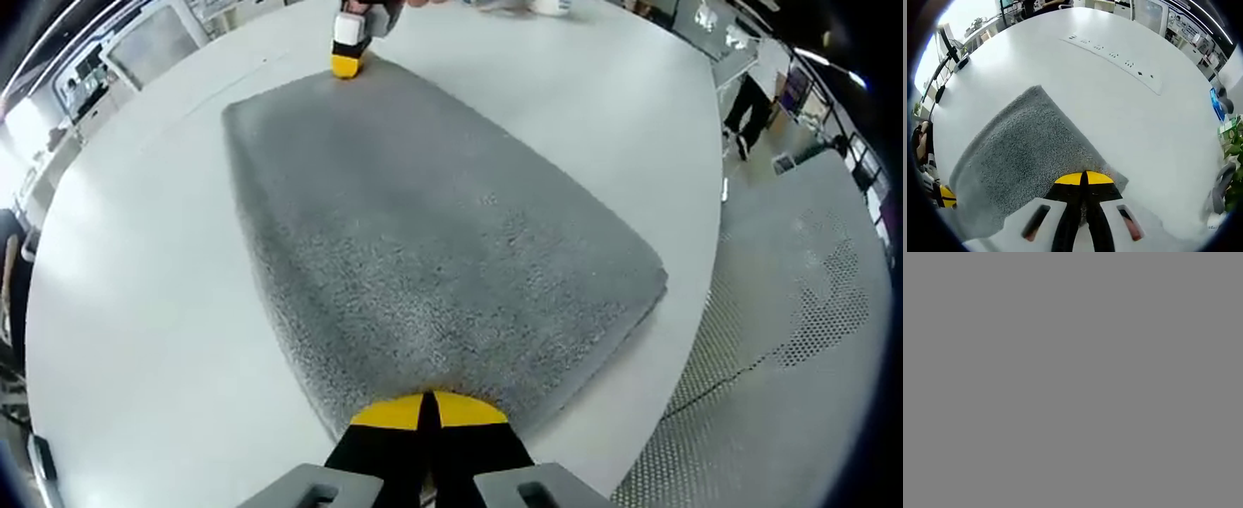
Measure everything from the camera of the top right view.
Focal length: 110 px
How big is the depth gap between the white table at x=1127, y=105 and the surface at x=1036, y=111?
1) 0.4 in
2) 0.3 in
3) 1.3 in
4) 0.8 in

3)

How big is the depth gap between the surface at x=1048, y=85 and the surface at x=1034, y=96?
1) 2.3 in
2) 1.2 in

2)

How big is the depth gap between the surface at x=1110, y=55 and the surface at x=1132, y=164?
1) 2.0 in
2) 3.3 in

2)

